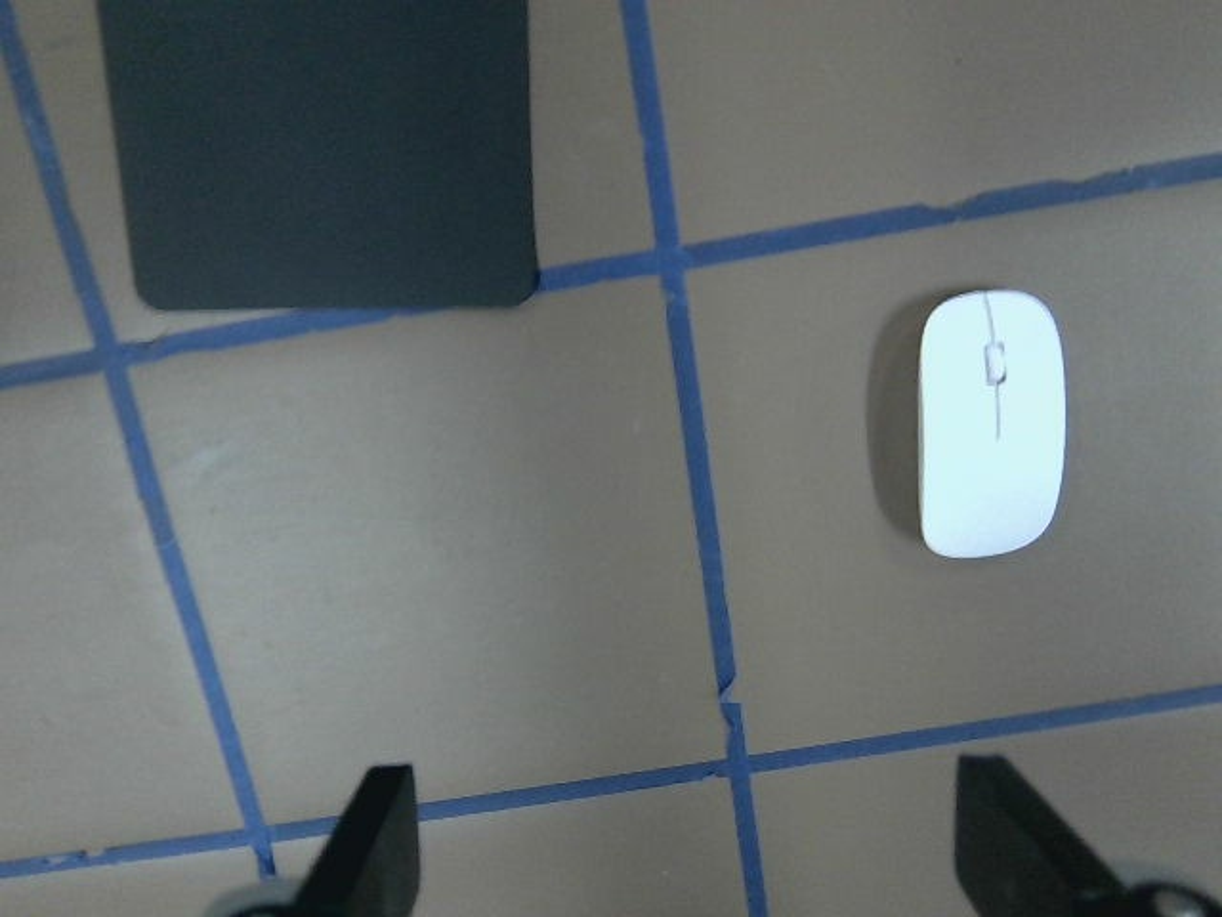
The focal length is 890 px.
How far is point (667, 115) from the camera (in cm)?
34.8
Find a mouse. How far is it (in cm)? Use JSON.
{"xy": [990, 428], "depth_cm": 35.6}
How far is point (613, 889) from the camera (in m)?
0.447
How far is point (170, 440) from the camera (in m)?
0.386
